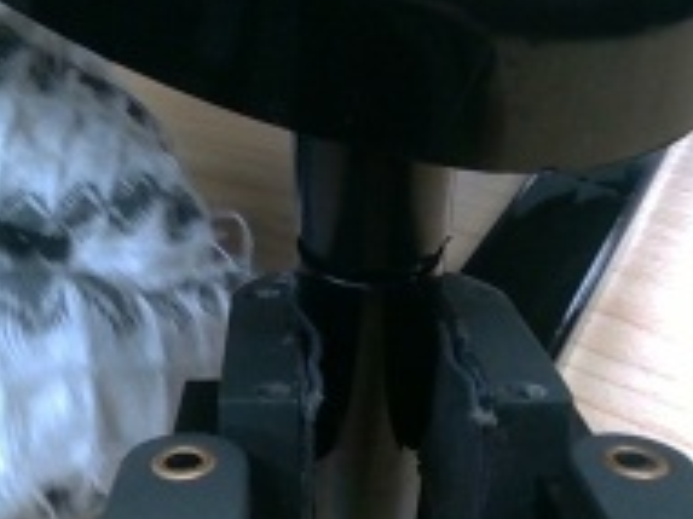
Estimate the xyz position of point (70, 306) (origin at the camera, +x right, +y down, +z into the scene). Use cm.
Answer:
(-4.6, 0.8, 12.9)

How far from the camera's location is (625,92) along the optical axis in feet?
0.220

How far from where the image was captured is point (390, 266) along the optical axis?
0.274ft

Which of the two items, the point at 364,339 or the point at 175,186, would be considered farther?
the point at 175,186

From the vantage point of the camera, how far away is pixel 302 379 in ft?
0.263

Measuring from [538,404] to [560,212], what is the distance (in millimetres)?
148

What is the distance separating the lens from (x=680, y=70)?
0.222 feet

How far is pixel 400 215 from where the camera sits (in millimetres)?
81

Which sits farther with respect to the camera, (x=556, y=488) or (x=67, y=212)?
(x=67, y=212)

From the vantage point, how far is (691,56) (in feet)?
0.221

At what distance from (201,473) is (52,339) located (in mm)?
68

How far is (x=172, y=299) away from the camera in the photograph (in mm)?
139

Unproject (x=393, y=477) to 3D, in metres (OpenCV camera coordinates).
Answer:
(0.006, 0.027, 0.095)

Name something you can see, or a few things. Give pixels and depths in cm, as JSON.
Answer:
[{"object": "black post", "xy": [368, 226], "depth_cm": 8.1}]

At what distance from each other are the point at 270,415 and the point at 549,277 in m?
0.134

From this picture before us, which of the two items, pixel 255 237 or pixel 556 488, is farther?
pixel 255 237

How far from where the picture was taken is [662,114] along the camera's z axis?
0.070 meters
